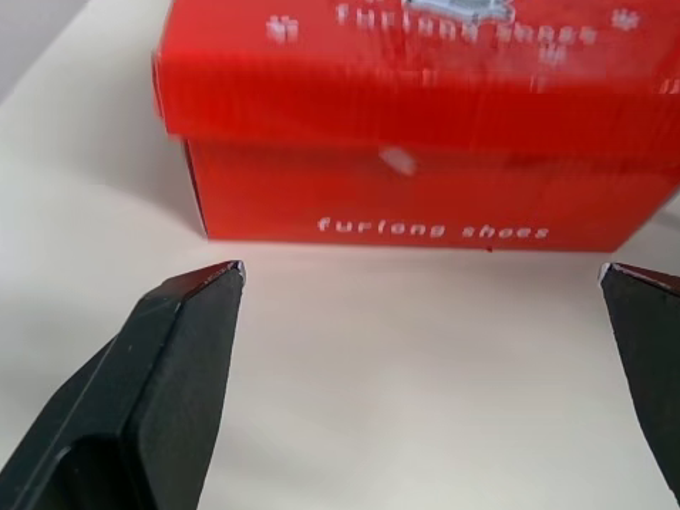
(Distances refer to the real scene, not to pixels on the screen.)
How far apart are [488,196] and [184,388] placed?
0.163 m

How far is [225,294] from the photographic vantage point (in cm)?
9.6

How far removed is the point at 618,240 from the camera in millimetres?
240

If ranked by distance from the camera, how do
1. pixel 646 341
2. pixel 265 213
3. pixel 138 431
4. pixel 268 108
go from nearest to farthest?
1. pixel 138 431
2. pixel 646 341
3. pixel 268 108
4. pixel 265 213

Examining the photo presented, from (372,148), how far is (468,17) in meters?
0.058

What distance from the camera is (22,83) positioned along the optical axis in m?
0.277

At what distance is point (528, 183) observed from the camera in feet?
0.677

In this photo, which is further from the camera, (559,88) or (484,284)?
(484,284)

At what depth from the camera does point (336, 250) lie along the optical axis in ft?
0.777

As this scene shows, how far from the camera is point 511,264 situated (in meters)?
0.241

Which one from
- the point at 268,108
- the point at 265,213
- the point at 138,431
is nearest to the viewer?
the point at 138,431

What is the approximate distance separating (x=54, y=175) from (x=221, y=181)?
3.76 inches

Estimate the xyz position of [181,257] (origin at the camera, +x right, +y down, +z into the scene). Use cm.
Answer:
(-6.4, 0.1, 23.1)

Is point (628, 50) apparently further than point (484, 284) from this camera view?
No

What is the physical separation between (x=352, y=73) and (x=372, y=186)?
48 mm

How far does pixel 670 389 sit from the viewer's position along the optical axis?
77 millimetres

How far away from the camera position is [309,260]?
234 mm

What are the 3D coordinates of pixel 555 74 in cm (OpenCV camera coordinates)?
(6.9, -5.8, 17.6)

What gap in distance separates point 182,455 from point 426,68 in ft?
0.449

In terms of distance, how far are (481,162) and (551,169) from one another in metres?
0.028

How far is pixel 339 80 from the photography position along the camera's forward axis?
0.168 meters

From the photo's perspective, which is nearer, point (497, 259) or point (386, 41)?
point (386, 41)

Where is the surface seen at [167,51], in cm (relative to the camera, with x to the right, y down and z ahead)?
(-4.9, -5.8, 16.3)
